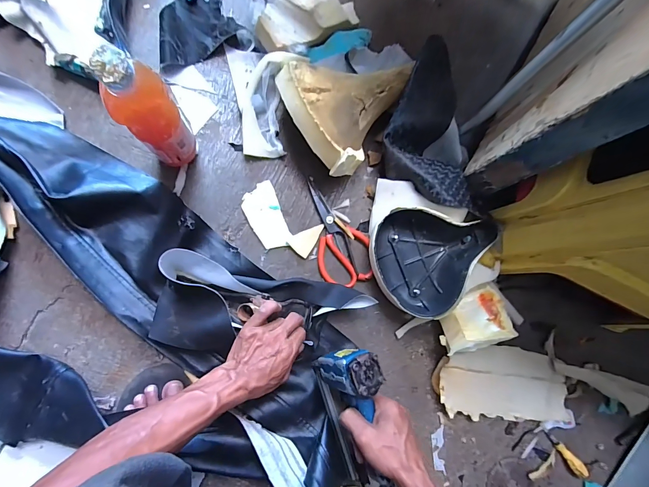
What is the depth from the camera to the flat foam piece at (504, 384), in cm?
58.6
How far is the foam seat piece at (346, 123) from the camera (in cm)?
48.5
